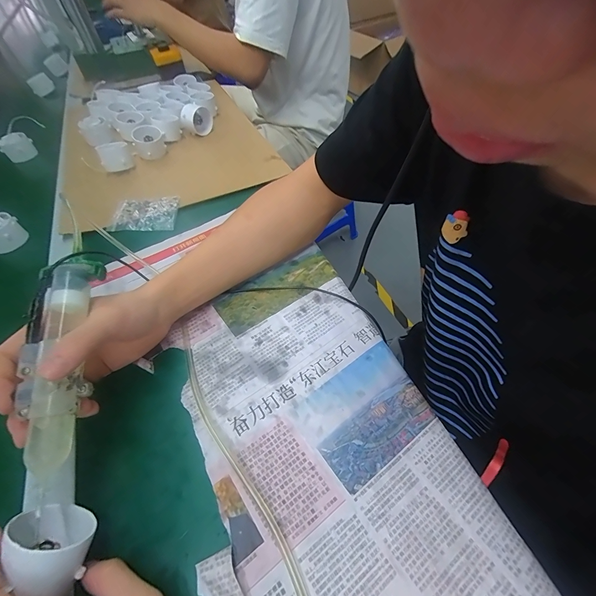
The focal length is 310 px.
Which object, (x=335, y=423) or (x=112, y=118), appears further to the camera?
(x=112, y=118)

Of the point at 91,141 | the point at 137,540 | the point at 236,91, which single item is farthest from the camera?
the point at 236,91

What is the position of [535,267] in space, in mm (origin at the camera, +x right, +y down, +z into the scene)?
(331, -42, 439)

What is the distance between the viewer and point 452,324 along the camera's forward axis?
0.30 meters

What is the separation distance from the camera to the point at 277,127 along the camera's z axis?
0.95 metres

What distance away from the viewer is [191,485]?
0.26 m

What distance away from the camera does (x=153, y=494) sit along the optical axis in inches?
9.98

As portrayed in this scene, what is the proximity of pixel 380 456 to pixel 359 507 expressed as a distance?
41mm

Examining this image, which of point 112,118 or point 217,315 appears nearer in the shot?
point 217,315

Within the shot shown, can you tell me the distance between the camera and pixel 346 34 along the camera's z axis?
2.874ft

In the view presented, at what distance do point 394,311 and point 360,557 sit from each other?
3.507ft

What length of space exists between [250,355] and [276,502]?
0.13m

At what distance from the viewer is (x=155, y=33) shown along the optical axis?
0.81 m

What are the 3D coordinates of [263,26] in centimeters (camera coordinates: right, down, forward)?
(-7.9, -62.2, 72.1)

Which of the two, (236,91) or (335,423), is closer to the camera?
(335,423)

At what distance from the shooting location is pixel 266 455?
0.872 ft

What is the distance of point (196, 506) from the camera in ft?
0.83

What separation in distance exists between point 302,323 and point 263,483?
0.515ft

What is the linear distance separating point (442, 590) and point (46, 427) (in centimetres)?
28.6

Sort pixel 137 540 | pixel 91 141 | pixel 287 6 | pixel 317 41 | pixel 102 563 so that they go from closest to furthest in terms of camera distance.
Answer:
pixel 102 563 < pixel 137 540 < pixel 91 141 < pixel 287 6 < pixel 317 41

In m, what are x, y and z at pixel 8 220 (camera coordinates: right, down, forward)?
(-0.418, -0.112, 0.454)

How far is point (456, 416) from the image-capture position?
0.35 metres

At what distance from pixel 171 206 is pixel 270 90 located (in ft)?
2.04
